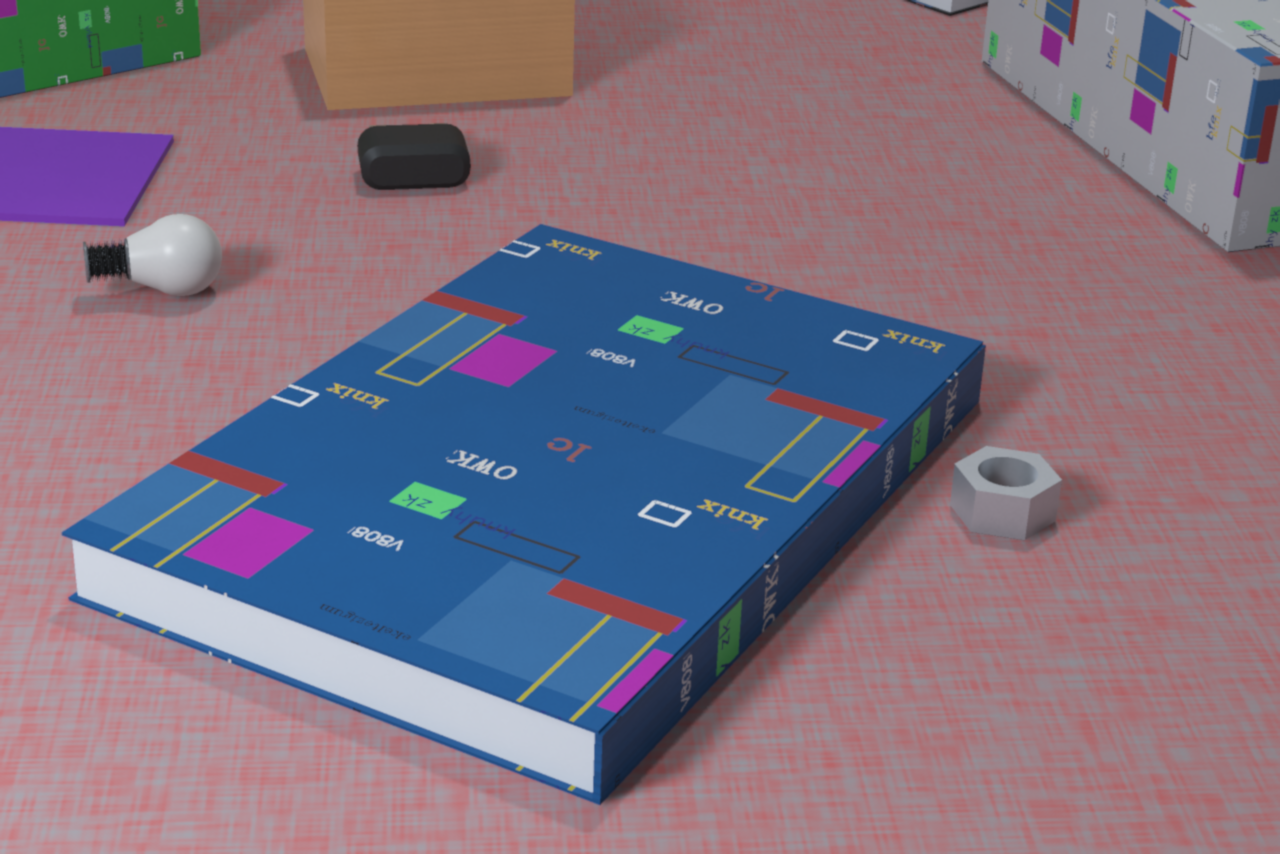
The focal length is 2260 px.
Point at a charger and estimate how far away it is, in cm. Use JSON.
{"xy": [413, 156], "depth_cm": 80.8}
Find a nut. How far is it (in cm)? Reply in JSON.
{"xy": [1005, 492], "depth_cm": 61.5}
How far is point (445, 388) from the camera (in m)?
0.641
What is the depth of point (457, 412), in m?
0.629
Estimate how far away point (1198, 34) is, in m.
0.794
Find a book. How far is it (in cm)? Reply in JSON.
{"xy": [536, 500], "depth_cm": 58.9}
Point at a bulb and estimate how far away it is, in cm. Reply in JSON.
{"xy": [161, 256], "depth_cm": 71.8}
